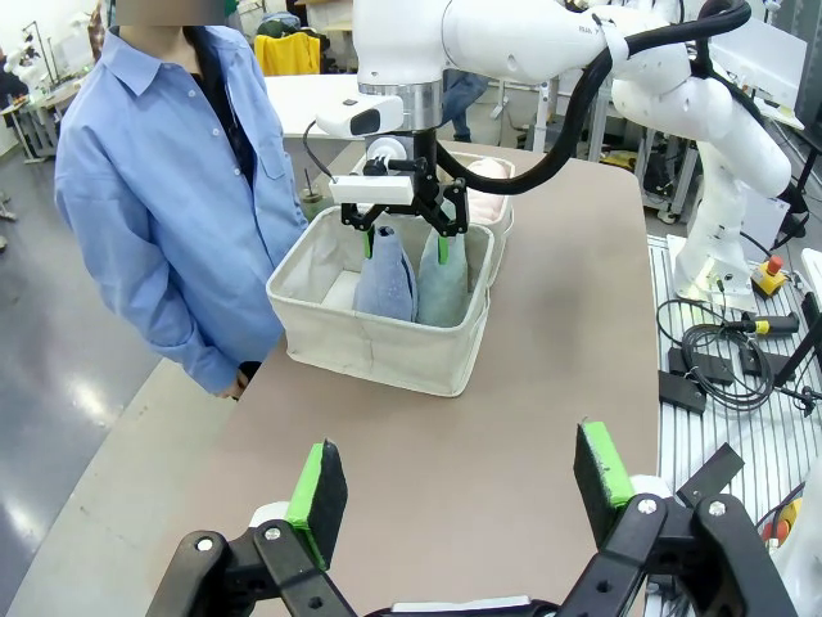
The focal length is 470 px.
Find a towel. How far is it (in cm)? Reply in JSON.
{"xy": [387, 288], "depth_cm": 58.8}
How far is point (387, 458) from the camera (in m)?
0.582
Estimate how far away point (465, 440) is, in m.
0.596
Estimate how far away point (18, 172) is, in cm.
372.3
